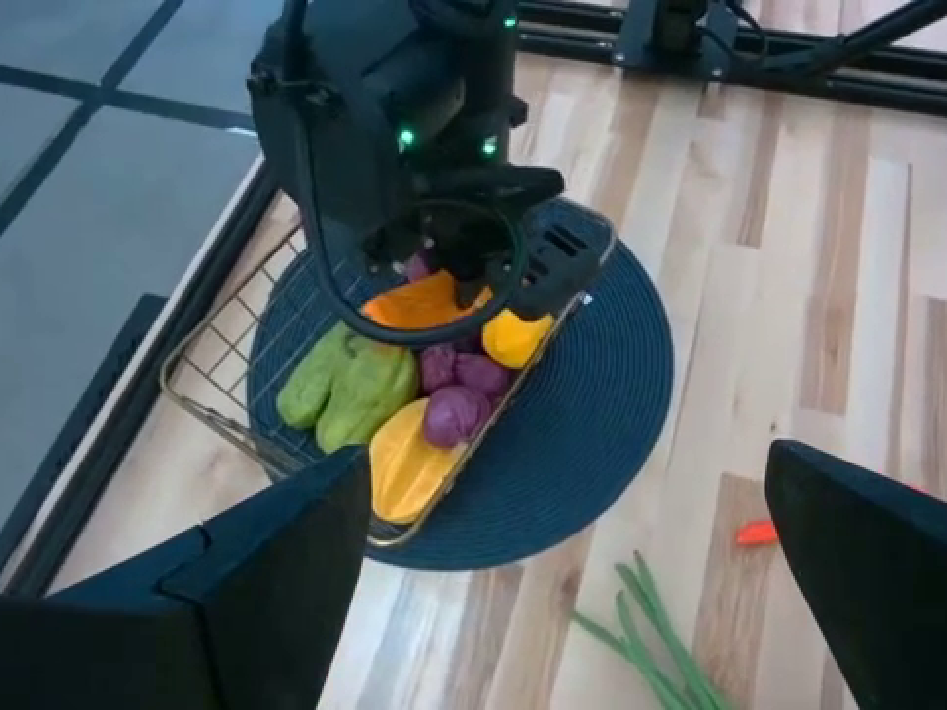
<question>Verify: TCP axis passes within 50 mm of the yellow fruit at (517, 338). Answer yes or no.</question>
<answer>No</answer>
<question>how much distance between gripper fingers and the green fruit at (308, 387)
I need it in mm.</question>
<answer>446 mm</answer>
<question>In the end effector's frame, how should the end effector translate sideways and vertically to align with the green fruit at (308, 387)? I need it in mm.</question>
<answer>Left 175 mm and down 142 mm</answer>
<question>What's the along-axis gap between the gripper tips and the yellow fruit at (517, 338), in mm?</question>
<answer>359 mm</answer>
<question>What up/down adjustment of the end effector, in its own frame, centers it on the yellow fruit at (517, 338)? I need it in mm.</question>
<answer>Down 91 mm</answer>
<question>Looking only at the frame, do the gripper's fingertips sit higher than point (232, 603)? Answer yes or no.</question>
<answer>Yes</answer>
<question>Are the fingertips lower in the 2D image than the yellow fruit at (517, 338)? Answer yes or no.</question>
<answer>Yes</answer>
